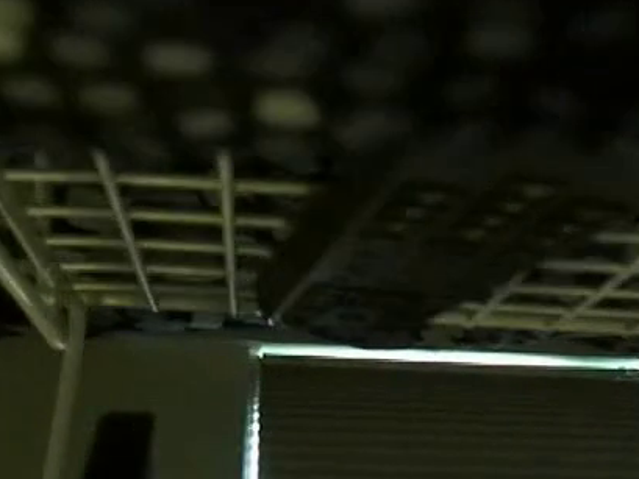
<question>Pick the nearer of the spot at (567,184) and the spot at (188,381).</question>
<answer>the spot at (567,184)</answer>
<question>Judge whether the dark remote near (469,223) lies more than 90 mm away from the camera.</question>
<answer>yes</answer>
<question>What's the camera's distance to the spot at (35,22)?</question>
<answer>about 63 mm</answer>
